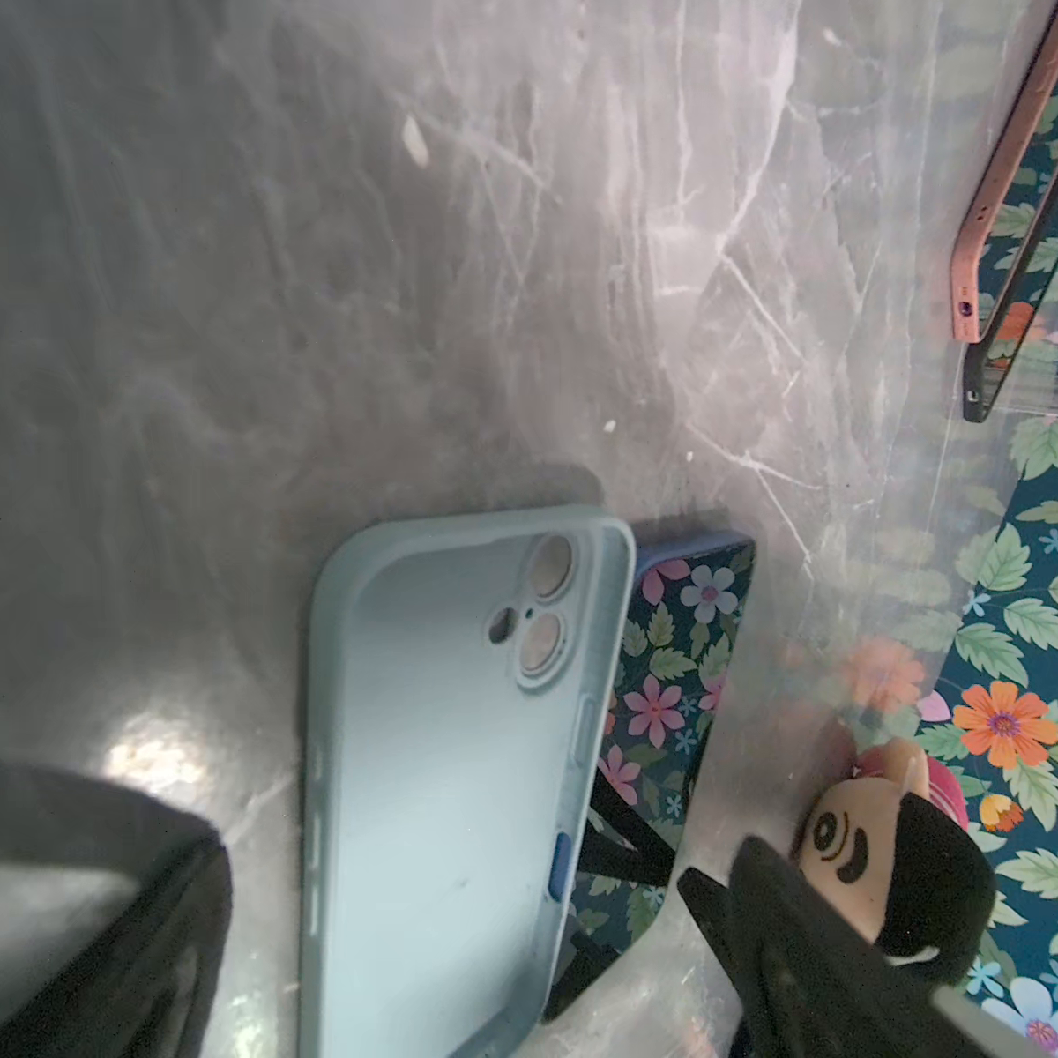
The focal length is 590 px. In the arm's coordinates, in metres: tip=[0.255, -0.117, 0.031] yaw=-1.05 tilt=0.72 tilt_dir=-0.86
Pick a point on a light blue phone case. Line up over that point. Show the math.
Light blue phone case: pixel (449, 743)
Spot straight below the gripper: (376, 771)
Gap right in the image ≈ 0.019 m
Gap up in the image ≈ -0.004 m
Image right, in the arm's axes = (cos(yaw), sin(yaw)) = (cos(-1.05), sin(-1.05)) = (0.498, -0.867)
Image up, in the arm's axes = (-sin(yaw), cos(yaw)) = (0.867, 0.498)
Move = gap right × image right + gap up × image up = 0.019 × (0.498, -0.867) + (-0.004) × (0.867, 0.498) = (0.006, -0.018) m
Target = tip + move = (0.255, -0.117) + (0.006, -0.018) = (0.261, -0.135) m
Length of the move = √(0.006² + (-0.018)²) = 0.019 m
Already lined up (within 0.02 m)? 0.019 < 0.02, so yes
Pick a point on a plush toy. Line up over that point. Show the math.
Plush toy: pixel (883, 850)
Spot straight below the gripper: (376, 771)
Gap right in the image ≈ 0.299 m
Gap up in the image ≈ -0.194 m
Image right, in the arm's axes = (cos(yaw), sin(yaw)) = (cos(-1.05), sin(-1.05)) = (0.498, -0.867)
Image up, in the arm's axes = (-sin(yaw), cos(yaw)) = (0.867, 0.498)
Move = gap right × image right + gap up × image up = 0.299 × (0.498, -0.867) + (-0.194) × (0.867, 0.498) = (-0.019, -0.356) m
Target = tip + move = (0.255, -0.117) + (-0.019, -0.356) = (0.236, -0.473) m
Length of the move = √((-0.019)² + (-0.356)²) = 0.357 m
Already lined up (within 0.02 m)? 0.357 ≥ 0.02, so no
